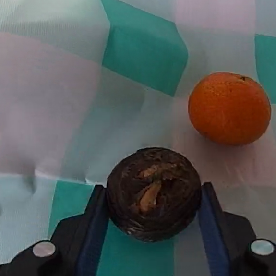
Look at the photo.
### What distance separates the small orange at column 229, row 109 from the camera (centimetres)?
13.7 centimetres

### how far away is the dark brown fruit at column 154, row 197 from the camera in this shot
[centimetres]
10.9 centimetres

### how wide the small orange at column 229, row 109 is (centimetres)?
4.3 centimetres

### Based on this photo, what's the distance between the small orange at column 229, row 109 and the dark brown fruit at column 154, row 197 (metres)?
0.057 metres

